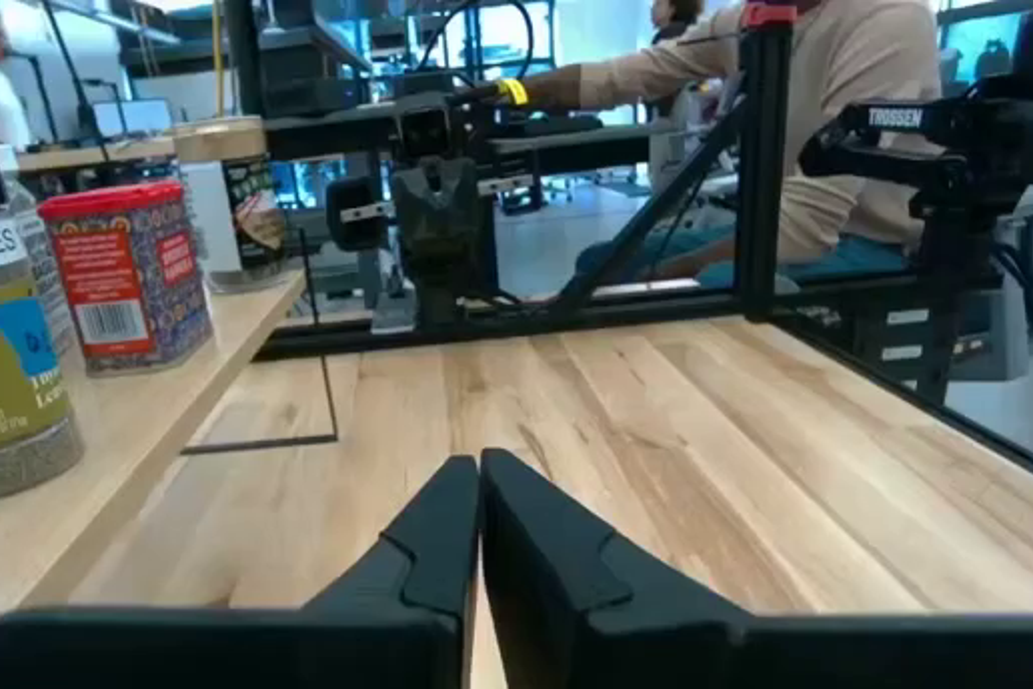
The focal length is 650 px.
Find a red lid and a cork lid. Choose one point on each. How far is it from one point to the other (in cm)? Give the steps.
Red lid: pixel (103, 201), depth ≈ 28.3 cm
Cork lid: pixel (227, 139), depth ≈ 43.2 cm
Difference across the image ≈ 8.0 cm
Depth difference = 43.2 − 28.3 = 14.9 cm
Total distance = √(difference across the image² + depth difference²) = √(8.0² + 14.9²) = 16.9 cm
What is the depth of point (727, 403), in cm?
54.7
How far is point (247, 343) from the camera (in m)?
0.345
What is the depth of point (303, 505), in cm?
45.8
